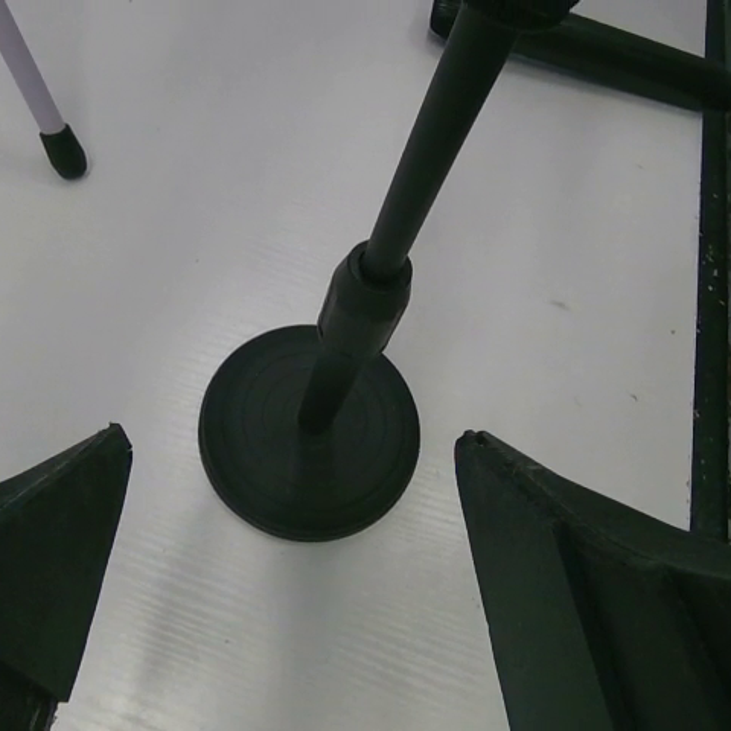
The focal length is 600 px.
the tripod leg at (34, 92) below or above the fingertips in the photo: above
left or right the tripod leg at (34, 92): left
